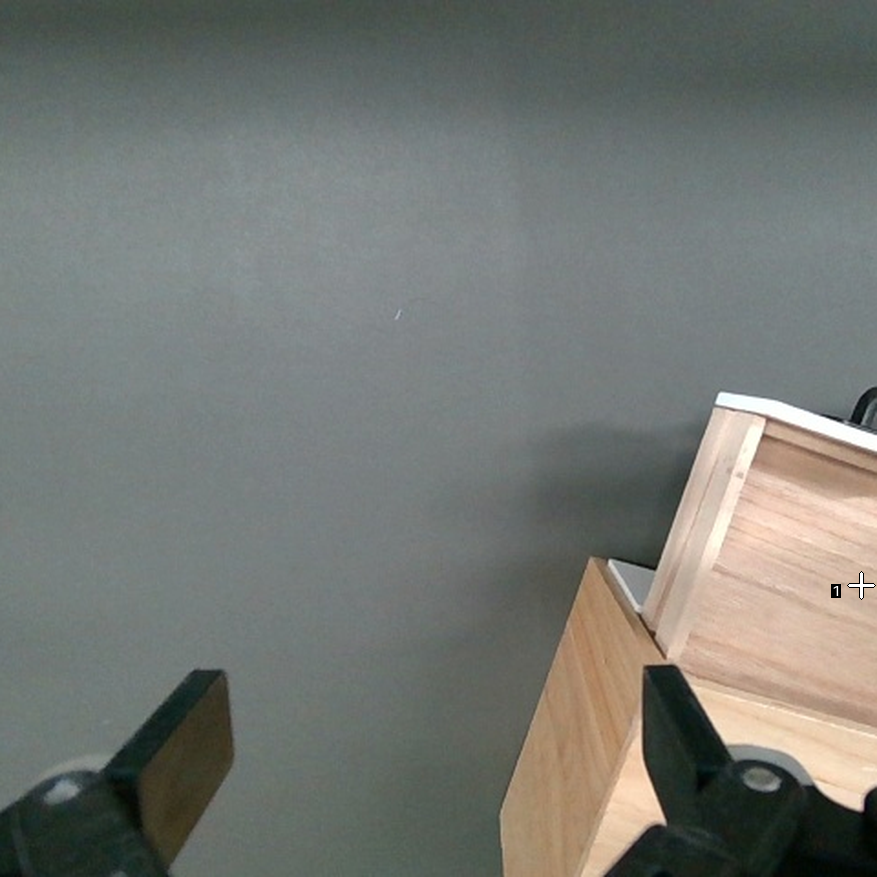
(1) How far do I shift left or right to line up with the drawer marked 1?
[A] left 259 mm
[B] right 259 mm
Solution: [B] right 259 mm
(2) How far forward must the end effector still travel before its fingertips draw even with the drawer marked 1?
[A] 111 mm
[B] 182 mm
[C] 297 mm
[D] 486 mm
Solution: [C] 297 mm
